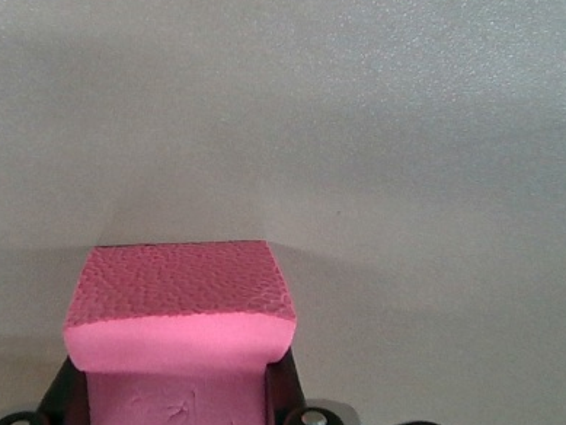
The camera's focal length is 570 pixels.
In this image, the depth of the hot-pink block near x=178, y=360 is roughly 5.6 inches.
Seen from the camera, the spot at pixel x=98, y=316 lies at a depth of 5.4 inches.
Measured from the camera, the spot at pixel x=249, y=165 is 7.5 inches away.
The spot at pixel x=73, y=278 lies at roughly 7.5 inches from the camera.
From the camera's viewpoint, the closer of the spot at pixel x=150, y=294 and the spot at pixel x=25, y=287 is the spot at pixel x=150, y=294.
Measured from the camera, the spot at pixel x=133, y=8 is 6.7 inches away.
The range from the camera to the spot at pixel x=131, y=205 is 7.4 inches.
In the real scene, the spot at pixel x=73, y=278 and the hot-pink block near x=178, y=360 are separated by 2.7 inches, point to point.
